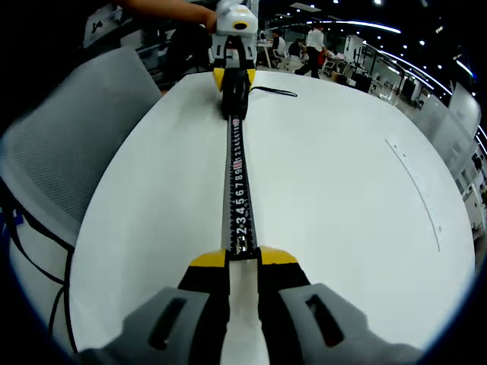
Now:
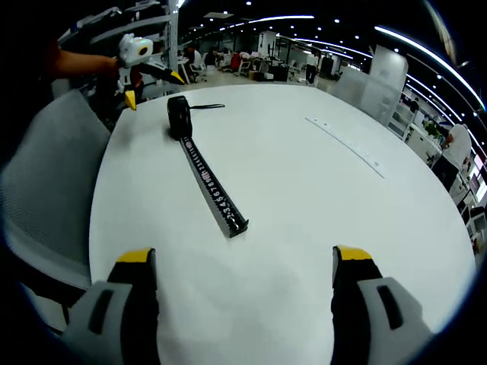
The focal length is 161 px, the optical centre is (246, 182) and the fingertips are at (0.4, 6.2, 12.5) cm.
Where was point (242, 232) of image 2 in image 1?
[244, 259]
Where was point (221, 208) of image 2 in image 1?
[234, 215]
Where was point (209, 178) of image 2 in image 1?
[240, 169]
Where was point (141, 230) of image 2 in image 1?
[141, 209]
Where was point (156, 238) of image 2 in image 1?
[153, 221]
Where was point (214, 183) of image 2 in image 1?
[242, 177]
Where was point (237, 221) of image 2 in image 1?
[246, 242]
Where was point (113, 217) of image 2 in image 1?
[123, 184]
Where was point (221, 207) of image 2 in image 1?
[236, 214]
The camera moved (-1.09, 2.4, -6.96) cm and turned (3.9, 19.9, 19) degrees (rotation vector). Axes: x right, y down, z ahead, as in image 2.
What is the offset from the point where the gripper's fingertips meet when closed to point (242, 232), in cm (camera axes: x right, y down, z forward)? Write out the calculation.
In image 1: (244, 259)
Lens distortion: too large to triangulate
Depth: about 18.8 cm
Right of the camera: about -0.4 cm
Down from the camera: about 6.0 cm
Offset = (right, down, depth) - fingertips = (-0.4, 6.0, 18.8) - (0.4, 6.2, 12.5) = (-0.8, -0.2, 6.3) cm
Between the fingers? no
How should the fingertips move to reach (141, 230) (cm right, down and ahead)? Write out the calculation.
In image 1: (141, 209)
Lens distortion: noticeable, but triangulation still works here
Corrected for the turn = (141, 209) rotated by (-3.9, -19.9, -19) degrees = (55, 291)
Shift in x = 55 - 141 = -86 px
Pixels from centre = 55 - 246 = -191 px
Depth = (focal length * move right - pixels from centre * move ahead) / shift = (161 * (-1.09) - (-191) * (-6.96)) / (-86) = (-175.49 - 1329.36) / (-86) = -1504.85 / (-86) = 17.5 cm
Right of the camera: about -13.9 cm
Down from the camera: about 6.4 cm
Offset = (right, down, depth) - fingertips = (-13.9, 6.4, 17.5) - (0.4, 6.2, 12.5) = (-14.3, 0.2, 5.0) cm
Between the fingers? no
